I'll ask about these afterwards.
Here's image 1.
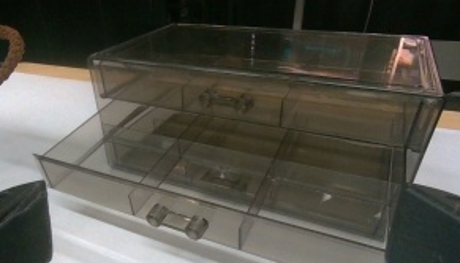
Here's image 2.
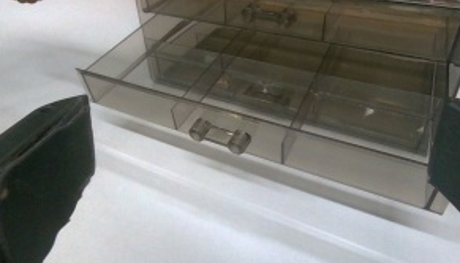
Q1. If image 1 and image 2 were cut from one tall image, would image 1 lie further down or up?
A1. up

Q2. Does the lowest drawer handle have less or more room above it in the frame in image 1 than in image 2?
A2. more

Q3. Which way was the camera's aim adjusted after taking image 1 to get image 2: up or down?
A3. down

